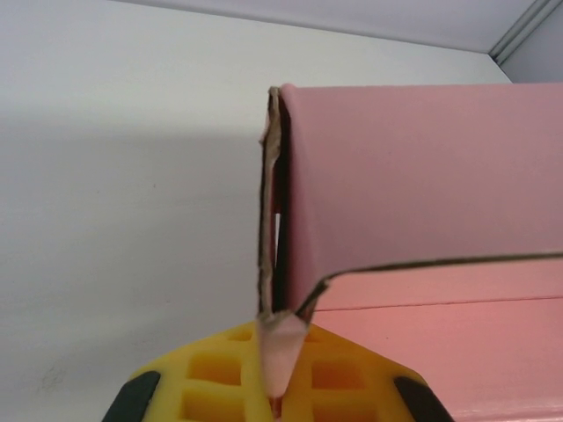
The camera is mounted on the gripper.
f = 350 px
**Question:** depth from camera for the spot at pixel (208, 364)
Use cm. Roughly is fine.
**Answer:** 7 centimetres

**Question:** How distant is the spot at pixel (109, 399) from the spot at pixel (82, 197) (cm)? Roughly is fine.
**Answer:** 14 centimetres

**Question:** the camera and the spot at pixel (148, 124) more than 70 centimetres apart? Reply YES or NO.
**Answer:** NO

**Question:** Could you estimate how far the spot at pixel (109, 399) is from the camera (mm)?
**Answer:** 195 millimetres

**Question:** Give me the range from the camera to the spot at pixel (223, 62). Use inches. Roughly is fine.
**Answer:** 15 inches

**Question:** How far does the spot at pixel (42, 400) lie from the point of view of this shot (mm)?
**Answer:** 185 millimetres

